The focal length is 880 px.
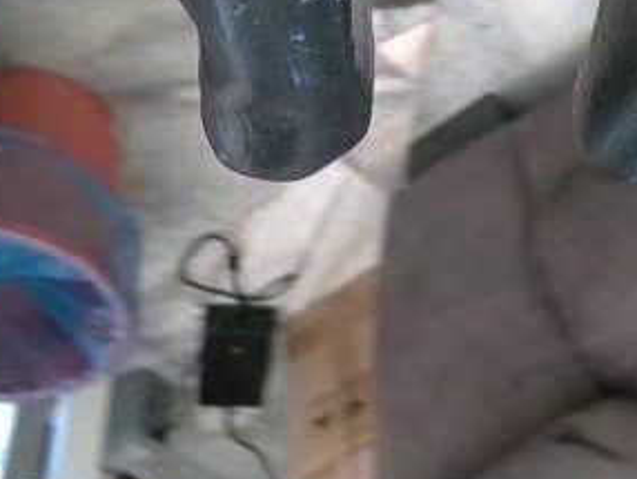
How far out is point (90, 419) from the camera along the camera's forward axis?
3.659 ft

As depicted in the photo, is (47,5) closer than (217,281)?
Yes

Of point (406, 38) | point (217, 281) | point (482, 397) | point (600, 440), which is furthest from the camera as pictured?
point (217, 281)

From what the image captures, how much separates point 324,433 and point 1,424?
1.440ft

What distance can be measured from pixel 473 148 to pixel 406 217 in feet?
0.343

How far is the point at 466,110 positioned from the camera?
1005 mm

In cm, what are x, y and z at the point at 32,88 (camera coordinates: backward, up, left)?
(-92.2, 15.7, 29.3)

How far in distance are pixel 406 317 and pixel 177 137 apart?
352 millimetres

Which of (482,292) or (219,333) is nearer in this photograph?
(482,292)

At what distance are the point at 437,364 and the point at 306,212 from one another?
1.178 feet

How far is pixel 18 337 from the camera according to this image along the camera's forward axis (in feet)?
3.135

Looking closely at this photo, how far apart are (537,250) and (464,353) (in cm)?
11.9

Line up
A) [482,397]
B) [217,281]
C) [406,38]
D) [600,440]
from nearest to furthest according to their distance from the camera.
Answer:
1. [600,440]
2. [482,397]
3. [406,38]
4. [217,281]

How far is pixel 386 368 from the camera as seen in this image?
885 millimetres

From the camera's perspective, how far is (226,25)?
0.068 meters

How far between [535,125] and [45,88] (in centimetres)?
51.0

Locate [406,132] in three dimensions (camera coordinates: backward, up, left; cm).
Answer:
(-104.2, 12.7, -10.6)

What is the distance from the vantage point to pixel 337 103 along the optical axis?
83 mm

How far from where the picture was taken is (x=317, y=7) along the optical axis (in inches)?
2.62

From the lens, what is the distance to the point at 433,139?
3.346ft

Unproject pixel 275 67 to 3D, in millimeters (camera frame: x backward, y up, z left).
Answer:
(-73, 14, 4)

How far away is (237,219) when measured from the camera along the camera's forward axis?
3.752 feet
